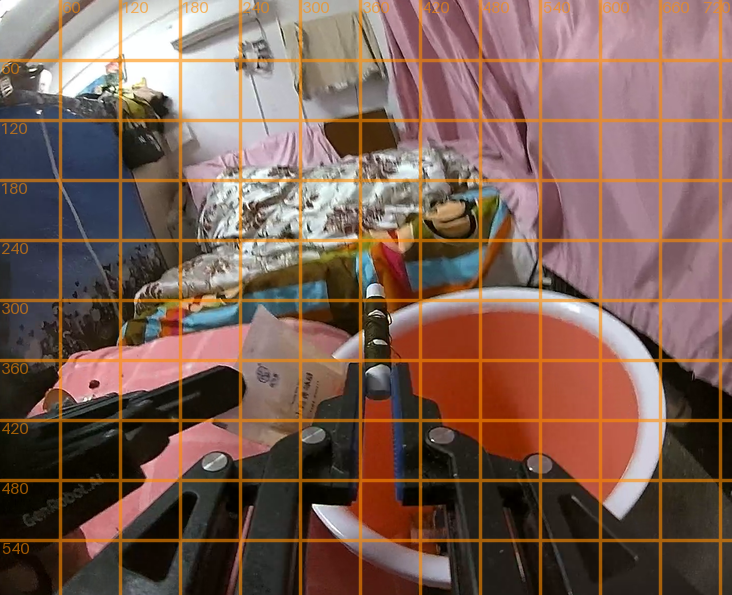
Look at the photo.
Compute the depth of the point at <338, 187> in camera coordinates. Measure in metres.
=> 1.035 m.
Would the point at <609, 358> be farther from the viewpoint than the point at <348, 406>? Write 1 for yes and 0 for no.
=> 1
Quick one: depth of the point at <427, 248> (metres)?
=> 0.670 m.
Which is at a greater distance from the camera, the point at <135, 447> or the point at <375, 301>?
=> The point at <375, 301>.
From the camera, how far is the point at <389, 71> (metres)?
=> 2.078 m.
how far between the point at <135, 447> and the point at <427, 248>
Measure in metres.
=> 0.652 m.
